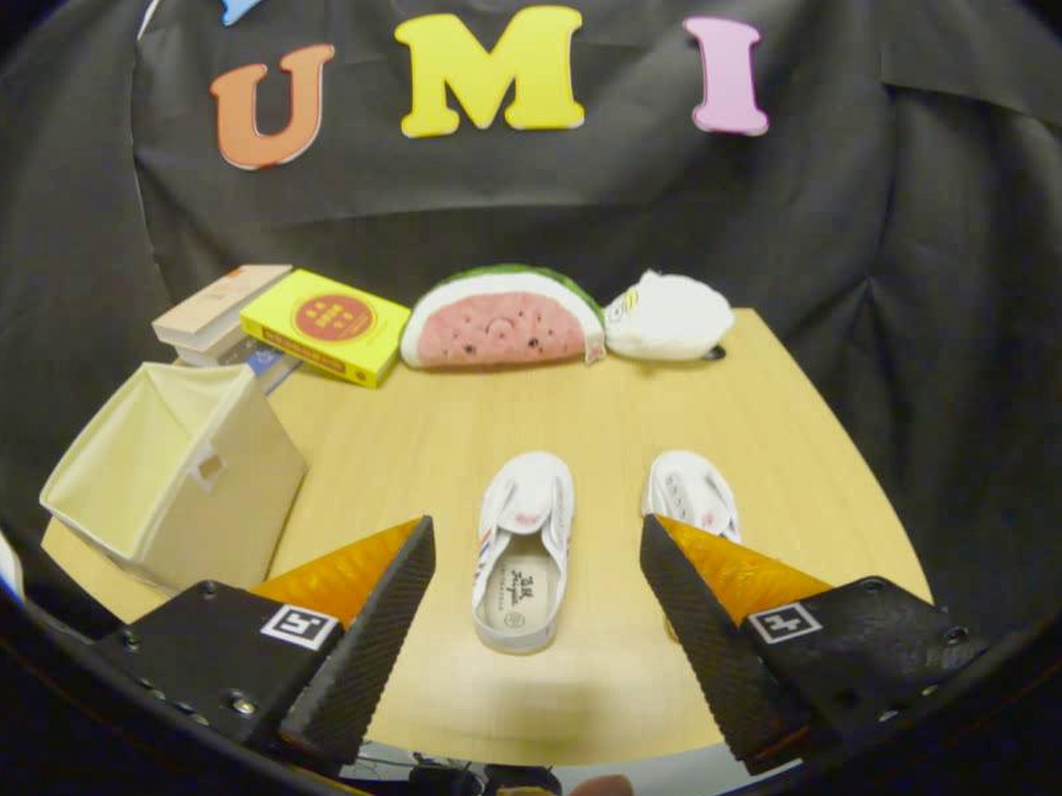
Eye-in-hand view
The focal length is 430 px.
> Judging by the image, how wide do you think the white plush is?
A. 0.369 m
B. 0.109 m
C. 0.679 m
D. 0.200 m
D.
> What's the length of the vector from the yellow book at (327, 325) to the white plush at (668, 315)?
A. 0.818 m
B. 0.519 m
C. 0.329 m
D. 1.289 m
B.
